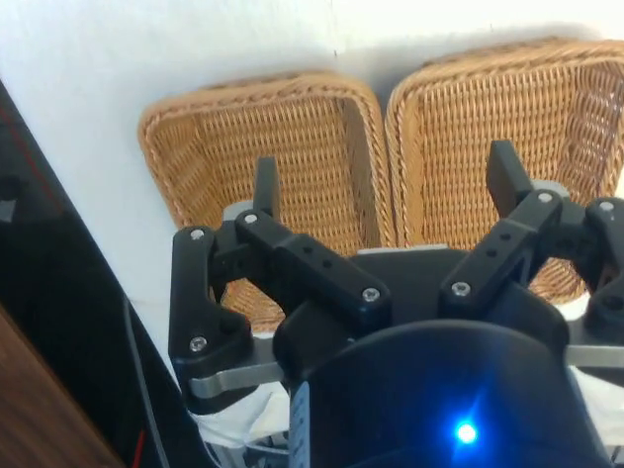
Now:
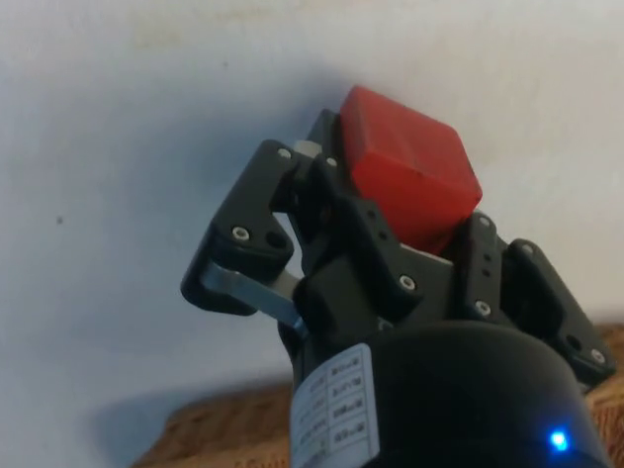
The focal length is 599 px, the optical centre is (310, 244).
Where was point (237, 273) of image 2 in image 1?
moved
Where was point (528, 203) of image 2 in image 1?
out of view
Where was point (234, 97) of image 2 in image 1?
out of view
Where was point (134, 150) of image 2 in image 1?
out of view
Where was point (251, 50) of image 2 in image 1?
out of view
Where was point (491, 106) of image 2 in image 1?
out of view
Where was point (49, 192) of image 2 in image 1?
out of view
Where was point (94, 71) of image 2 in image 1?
out of view
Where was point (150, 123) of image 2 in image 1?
out of view
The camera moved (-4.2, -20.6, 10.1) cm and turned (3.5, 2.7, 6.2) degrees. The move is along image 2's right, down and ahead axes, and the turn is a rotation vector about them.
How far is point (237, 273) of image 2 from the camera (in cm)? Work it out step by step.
Match in image 1: it moved, so can't triangulate
Depth ~ 15.0 cm
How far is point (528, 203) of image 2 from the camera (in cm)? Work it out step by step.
Match in image 1: out of view, so can't triangulate
Depth ~ 32.7 cm
